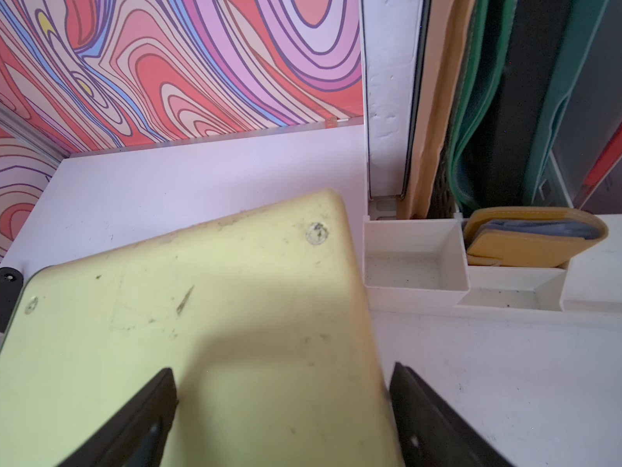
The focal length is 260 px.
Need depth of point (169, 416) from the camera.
About 3.4 in.
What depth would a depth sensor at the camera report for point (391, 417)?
About 3.3 in.
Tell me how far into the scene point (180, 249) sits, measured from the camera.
About 5.1 in.
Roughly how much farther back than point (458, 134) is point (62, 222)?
About 13.1 in.
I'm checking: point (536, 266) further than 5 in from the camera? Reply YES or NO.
YES.
